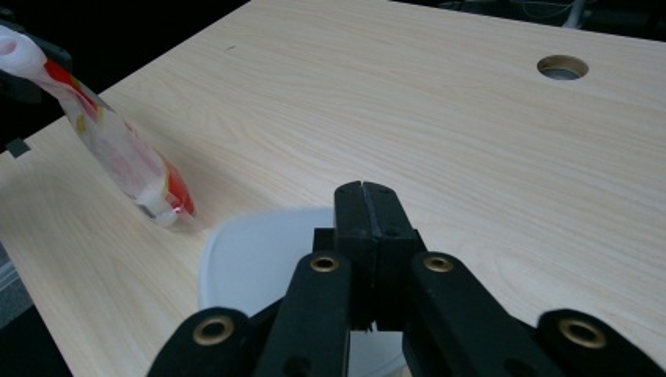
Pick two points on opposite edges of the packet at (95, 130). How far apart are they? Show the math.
Actual size ≈ 3.0 cm
Edges: (84, 142), (114, 112)
Apparent size = √((114 − 84)² + (142 − 112)²) = 42 px
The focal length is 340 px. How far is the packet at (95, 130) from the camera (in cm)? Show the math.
Depth = focal length × actual size ÷ apparent size = 340 × 3.0 ÷ 42 = 24.3 cm
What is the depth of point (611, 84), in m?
0.349
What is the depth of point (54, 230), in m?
0.352
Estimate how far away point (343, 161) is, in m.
0.344
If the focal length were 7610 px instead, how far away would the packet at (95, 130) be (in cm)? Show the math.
Depth = focal length × actual size ÷ apparent size = 7610 × 3.0 ÷ 42 = 543.6 cm
